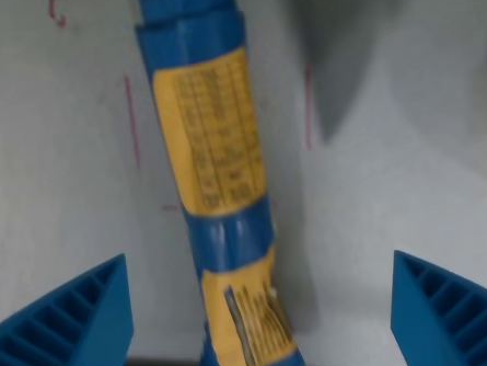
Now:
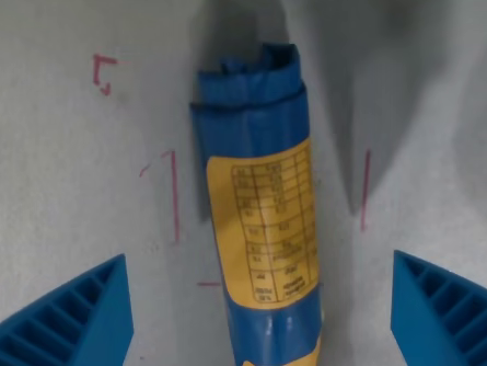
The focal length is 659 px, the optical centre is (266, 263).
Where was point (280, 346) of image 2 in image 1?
[233, 251]
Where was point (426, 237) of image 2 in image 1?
[368, 151]
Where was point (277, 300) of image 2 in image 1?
[225, 205]
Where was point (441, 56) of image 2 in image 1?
out of view
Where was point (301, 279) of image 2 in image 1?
[246, 185]
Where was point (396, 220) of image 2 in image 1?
[339, 137]
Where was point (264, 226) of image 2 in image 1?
[206, 133]
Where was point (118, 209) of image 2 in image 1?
[81, 138]
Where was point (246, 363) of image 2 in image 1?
[205, 271]
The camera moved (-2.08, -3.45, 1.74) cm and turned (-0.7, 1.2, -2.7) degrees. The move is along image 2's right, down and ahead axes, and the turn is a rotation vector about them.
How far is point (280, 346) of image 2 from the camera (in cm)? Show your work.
Same point in image 1: (233, 251)
Lens distortion: small
Corrected for the turn = (233, 251) rotated by (0.7, -1.2, 2.7) degrees = (220, 241)
Disparity in y = 241 - 346 = -105 px
Pixels from centre = 241 - 263 = -22 px
Depth = (focal length * move down - pixels from centre * move ahead) / disparity = (659 * (-3.45) - (-22) * 1.74) / (-105) = (-2273.55 - (-38.28)) / (-105) = -2235.27 / (-105) = 21.3 cm
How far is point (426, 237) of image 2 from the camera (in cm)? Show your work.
Same point in image 1: (368, 151)
Lens distortion: small
Corrected for the turn = (368, 151) rotated by (0.7, -1.2, 2.7) degrees = (359, 148)
Disparity in y = 148 - 237 = -89 px
Pixels from centre = 148 - 263 = -115 px
Depth = (focal length * move down - pixels from centre * move ahead) / disparity = (659 * (-3.45) - (-115) * 1.74) / (-89) = (-2273.55 - (-200.1)) / (-89) = -2073.45 / (-89) = 23.3 cm
